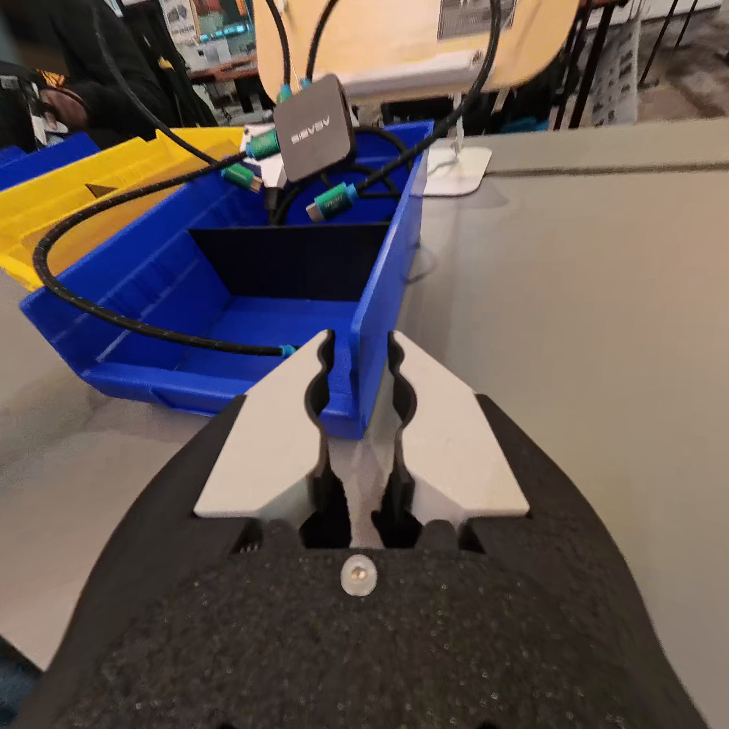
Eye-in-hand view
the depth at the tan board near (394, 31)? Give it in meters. 0.321 meters.
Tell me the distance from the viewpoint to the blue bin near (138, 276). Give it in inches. 9.5 inches.
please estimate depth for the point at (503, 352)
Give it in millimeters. 233 millimeters.
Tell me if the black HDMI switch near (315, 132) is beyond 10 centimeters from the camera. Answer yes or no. Yes.
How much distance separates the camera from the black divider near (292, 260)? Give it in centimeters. 27.1 centimeters.
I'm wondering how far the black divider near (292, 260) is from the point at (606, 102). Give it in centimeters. 236.5 centimeters.
